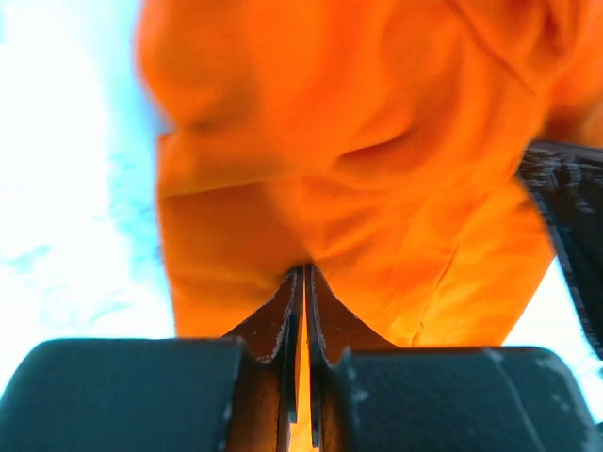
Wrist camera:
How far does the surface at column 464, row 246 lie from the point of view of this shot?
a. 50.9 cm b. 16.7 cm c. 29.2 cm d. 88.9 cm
b. 16.7 cm
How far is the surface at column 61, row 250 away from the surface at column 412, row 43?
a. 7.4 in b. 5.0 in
b. 5.0 in
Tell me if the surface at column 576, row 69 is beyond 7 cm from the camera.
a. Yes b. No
a. Yes
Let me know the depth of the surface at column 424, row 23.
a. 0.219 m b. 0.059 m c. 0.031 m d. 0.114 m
d. 0.114 m
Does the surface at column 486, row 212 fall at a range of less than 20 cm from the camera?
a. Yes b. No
a. Yes
